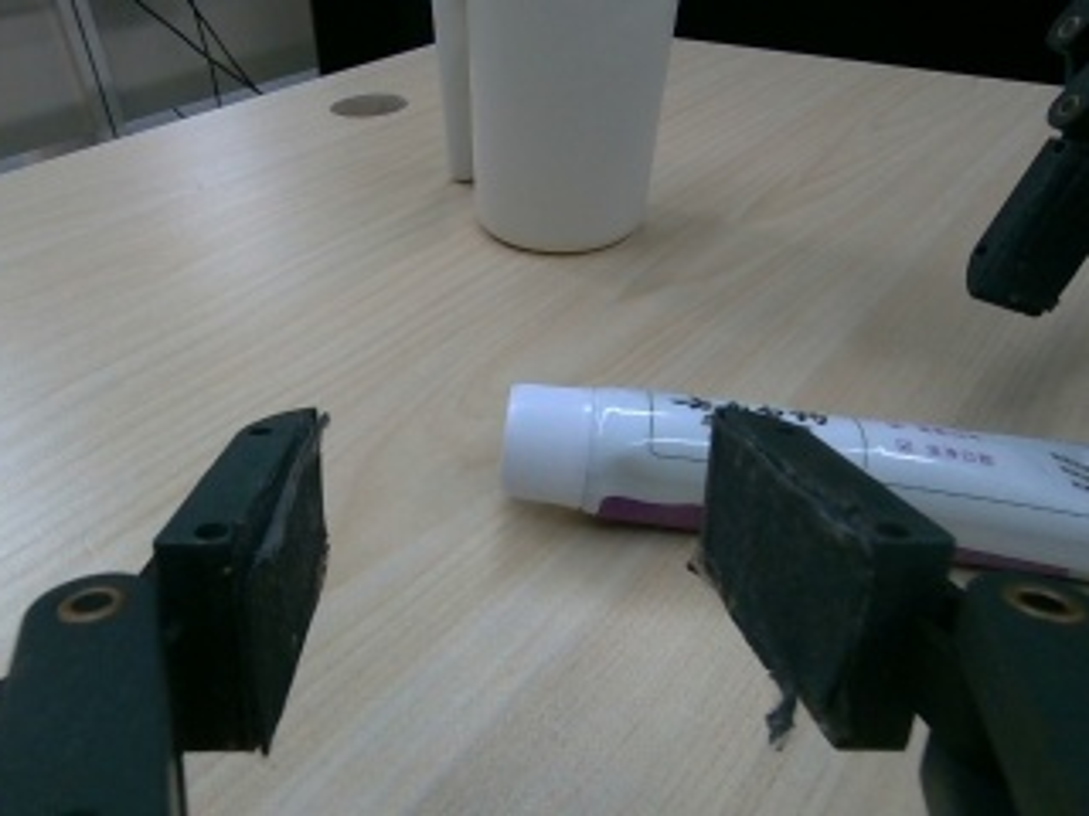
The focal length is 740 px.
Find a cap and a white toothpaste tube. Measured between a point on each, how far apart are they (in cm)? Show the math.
Cap: at (549, 413), depth ~ 16.3 cm
White toothpaste tube: at (1053, 508), depth ~ 14.7 cm
Offset across the image ~ 10.1 cm
Depth offset = 16.3 - 14.7 = 1.6 cm
Distance = sqrt(offset across the image**2 + depth offset**2) = sqrt(10.1**2 + 1.6**2) = 10.2 cm
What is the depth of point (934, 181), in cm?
32.8
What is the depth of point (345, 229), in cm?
31.9
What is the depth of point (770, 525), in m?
0.085
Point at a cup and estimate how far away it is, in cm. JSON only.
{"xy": [553, 62], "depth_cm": 24.0}
